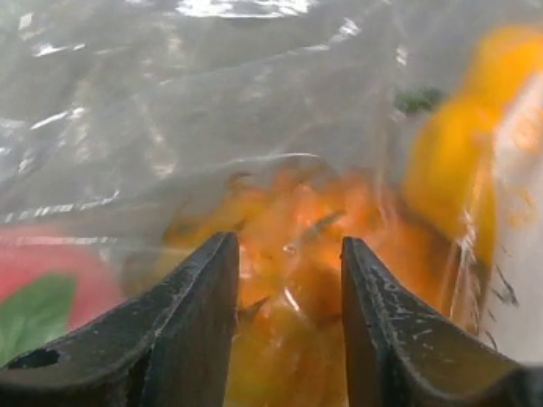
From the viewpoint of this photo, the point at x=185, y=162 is two hundred thirty-five millimetres away.
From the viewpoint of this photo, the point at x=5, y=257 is two hundred five millimetres away.
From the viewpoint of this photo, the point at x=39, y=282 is two hundred six millimetres away.
